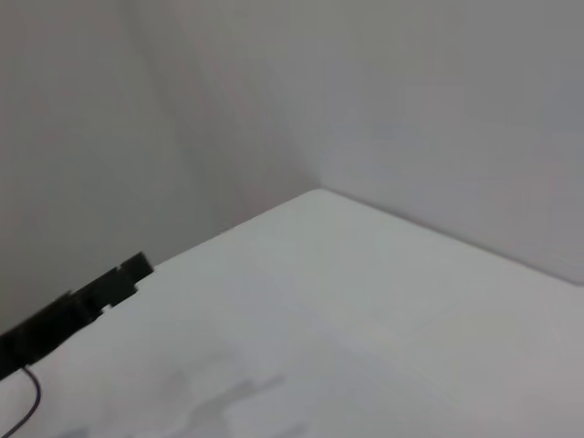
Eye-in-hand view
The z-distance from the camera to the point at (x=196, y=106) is 43.9 in.
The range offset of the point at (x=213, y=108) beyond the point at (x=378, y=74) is 17.7 in.
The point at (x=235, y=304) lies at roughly 24.5 in from the camera.
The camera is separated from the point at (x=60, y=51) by 38.7 in.
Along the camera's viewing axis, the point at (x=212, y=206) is 47.7 in out.
